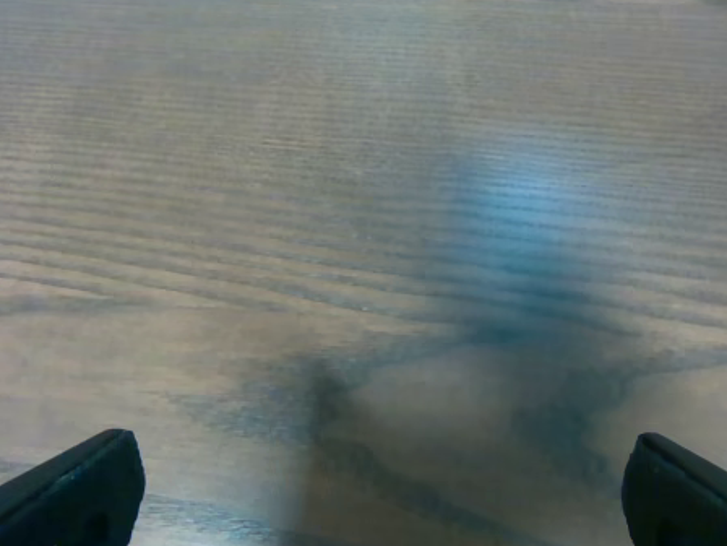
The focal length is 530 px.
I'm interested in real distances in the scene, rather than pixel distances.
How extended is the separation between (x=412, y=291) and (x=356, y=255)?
0.027 metres

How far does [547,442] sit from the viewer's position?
17.5cm

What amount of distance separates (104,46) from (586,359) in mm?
271

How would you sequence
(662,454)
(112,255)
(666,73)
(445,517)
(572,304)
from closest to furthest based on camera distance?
(662,454), (445,517), (572,304), (112,255), (666,73)

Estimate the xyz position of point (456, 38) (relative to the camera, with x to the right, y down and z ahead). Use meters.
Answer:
(0.046, -0.115, 0.258)

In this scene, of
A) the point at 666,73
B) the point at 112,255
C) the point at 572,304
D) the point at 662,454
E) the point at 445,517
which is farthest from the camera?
the point at 666,73

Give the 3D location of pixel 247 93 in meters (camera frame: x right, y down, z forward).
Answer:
(-0.055, -0.085, 0.250)

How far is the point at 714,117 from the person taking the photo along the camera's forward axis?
228mm

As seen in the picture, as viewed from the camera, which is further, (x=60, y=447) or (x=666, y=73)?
(x=666, y=73)

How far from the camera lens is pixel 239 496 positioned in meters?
0.175

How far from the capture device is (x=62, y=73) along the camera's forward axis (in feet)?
0.866

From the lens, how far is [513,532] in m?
0.165

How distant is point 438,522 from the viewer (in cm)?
16.7

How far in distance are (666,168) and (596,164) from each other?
0.095ft

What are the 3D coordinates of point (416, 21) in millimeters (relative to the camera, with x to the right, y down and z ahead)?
(27, -126, 264)

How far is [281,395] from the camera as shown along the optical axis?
7.40 inches

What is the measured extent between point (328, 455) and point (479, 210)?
0.111m

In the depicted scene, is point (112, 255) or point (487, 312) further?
point (112, 255)

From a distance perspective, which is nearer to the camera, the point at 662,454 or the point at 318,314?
the point at 662,454

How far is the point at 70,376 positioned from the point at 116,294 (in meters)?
0.034

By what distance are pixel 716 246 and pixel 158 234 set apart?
0.224 m

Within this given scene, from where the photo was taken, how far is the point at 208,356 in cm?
19.6

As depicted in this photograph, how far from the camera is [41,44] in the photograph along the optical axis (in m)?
0.274
